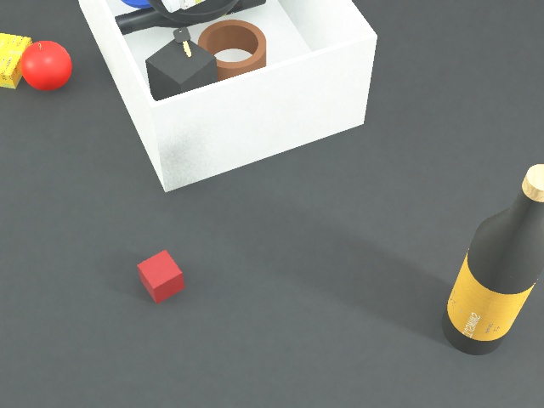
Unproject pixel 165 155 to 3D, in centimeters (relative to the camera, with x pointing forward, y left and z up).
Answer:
(103.2, 13.5, 6.1)

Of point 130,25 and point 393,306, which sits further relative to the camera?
point 130,25

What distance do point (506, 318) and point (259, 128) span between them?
397 mm

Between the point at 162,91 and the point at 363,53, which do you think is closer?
the point at 363,53

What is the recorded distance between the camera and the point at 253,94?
101.2 centimetres

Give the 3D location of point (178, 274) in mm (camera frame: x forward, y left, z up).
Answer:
(975, 112, -84)

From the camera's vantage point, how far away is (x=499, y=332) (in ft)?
3.006

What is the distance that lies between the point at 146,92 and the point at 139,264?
207 mm

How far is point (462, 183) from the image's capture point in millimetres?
1105

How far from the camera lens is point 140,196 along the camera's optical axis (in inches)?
42.81

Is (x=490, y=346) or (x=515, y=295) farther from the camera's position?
(x=490, y=346)

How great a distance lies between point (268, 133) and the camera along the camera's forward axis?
1.085 meters

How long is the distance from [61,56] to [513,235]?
0.692m

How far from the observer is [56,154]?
1.127 m

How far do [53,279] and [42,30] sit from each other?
1.478 ft

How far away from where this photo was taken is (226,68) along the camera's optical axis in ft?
3.786

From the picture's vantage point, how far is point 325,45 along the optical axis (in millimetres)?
1178

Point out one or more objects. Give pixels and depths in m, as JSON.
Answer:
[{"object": "key", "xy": [183, 38], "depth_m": 1.128}, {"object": "cube", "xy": [161, 276], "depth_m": 0.972}]
